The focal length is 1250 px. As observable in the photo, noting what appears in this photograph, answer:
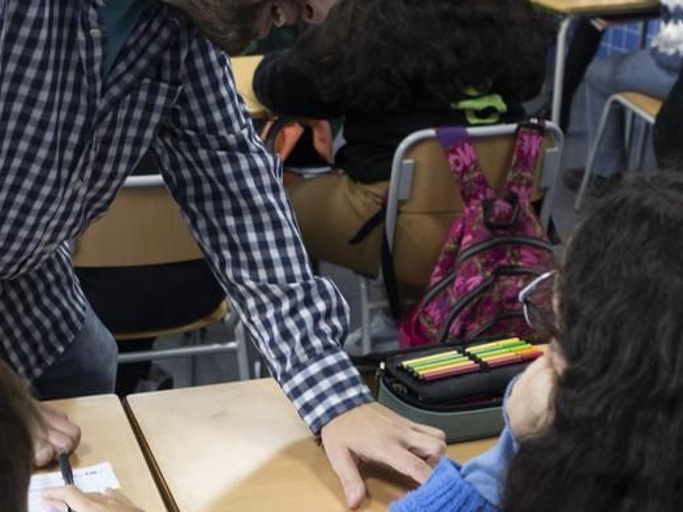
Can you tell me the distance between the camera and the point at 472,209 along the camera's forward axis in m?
2.55

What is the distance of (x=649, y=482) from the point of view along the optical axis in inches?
34.3

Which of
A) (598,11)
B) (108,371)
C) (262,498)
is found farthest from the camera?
(598,11)

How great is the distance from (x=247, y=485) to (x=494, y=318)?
43.0 inches

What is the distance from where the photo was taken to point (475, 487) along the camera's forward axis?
3.57 feet

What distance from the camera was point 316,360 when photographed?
1474 mm

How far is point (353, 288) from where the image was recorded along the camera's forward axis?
3.88 meters

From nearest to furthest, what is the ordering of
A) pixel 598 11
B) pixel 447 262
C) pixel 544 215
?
pixel 447 262, pixel 544 215, pixel 598 11

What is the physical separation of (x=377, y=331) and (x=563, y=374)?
2568 millimetres

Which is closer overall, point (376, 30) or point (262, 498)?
point (262, 498)

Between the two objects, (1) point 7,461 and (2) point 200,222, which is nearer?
(1) point 7,461

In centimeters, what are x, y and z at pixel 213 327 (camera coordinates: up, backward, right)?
(-20, -347, -36)

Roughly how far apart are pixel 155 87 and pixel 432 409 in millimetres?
498

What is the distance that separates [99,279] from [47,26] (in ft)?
4.07

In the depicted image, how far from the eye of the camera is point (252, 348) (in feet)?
9.27

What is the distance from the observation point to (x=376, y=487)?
1.41 m

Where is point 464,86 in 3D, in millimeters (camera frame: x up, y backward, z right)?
(374, -2768, 271)

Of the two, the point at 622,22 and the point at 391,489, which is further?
the point at 622,22

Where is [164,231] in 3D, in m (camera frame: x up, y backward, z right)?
(0.05, -2.39, -0.34)

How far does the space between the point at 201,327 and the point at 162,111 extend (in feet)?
4.33

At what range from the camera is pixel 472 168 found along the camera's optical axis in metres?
2.56

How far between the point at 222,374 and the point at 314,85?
0.90 m

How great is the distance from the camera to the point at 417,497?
1.10 metres
